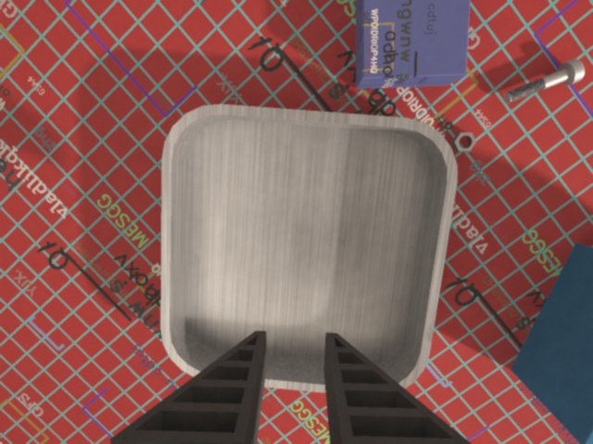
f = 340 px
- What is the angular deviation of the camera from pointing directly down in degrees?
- 11°
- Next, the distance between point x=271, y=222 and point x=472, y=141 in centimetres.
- 11.5 cm
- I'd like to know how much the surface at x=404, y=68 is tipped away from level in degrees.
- 0°
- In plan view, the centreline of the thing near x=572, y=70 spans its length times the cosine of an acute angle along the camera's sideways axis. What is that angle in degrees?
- 22°
